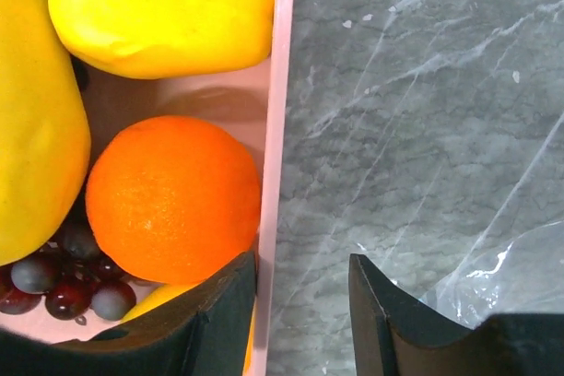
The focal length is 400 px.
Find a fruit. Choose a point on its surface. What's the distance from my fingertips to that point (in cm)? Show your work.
Where the fingertips would meet: at (303, 262), depth ~ 14.9 cm
Fruit: at (174, 181), depth ~ 15.8 cm
Ahead = object depth - fingertip depth = 15.8 - 14.9 = 0.9 cm
Right of the fingertips ~ -5.1 cm
Down from the fingertips ~ -3.1 cm
Distance = sqrt(ahead**2 + right**2 + down**2) = sqrt(0.9**2 + (-5.1)**2 + (-3.1)**2) = 6.0 cm
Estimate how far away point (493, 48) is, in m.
0.208
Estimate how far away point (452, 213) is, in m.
0.225
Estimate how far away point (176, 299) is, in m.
0.099
